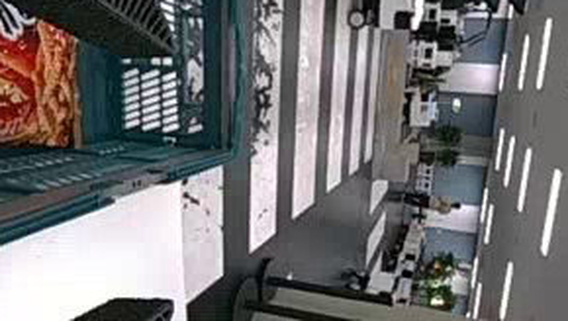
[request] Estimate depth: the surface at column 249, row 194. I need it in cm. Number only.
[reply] 262.5
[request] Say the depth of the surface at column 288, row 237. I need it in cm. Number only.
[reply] 335.9
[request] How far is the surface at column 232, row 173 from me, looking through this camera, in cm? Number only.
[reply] 238.9
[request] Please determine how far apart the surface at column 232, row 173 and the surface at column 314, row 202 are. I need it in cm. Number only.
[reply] 163.7
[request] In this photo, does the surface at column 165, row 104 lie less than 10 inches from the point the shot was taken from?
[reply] No.
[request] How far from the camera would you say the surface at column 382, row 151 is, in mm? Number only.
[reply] 6830
